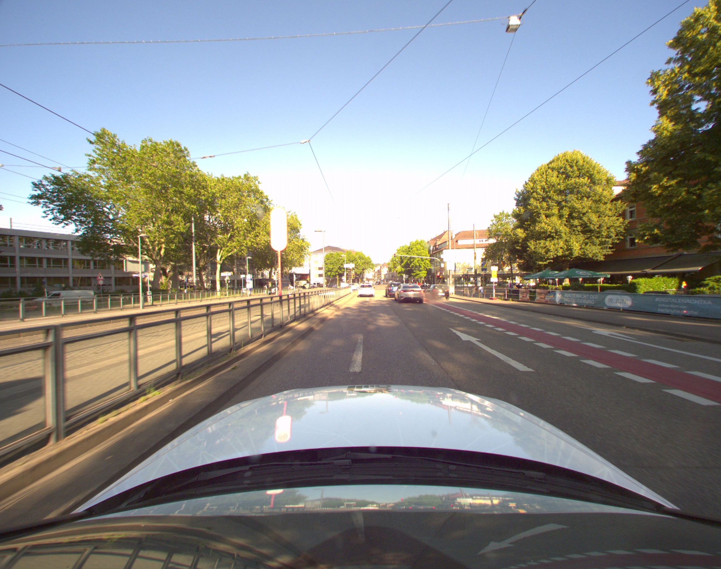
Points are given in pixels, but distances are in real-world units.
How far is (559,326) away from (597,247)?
105 feet

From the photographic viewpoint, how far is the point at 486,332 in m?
8.30

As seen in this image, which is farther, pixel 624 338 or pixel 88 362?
pixel 624 338

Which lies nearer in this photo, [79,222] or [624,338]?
[624,338]

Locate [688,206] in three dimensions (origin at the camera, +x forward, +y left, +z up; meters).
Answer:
(13.13, -15.73, 3.67)

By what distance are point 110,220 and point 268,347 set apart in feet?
132

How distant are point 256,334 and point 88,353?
416 cm

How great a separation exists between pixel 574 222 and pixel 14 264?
79902 millimetres

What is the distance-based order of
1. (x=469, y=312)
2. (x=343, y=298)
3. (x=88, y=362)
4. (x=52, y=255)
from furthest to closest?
1. (x=52, y=255)
2. (x=343, y=298)
3. (x=469, y=312)
4. (x=88, y=362)

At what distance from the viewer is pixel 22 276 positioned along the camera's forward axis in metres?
41.4

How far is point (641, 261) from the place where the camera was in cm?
3125

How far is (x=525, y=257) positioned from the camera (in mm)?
38480

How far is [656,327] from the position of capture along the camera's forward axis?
829 cm

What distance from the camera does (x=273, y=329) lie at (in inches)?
300

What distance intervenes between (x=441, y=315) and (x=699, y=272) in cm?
3265

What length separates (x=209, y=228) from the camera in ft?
153

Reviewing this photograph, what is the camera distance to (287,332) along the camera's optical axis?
771 cm

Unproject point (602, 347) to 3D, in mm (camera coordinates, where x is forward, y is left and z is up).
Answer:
(6345, -5572, -1494)

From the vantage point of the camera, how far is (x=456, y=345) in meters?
6.61

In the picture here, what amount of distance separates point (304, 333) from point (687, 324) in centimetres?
1200

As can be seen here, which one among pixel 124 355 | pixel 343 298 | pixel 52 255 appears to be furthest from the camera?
pixel 52 255

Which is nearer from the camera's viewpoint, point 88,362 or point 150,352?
point 88,362

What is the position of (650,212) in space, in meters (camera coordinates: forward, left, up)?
(15.53, -16.43, 4.02)
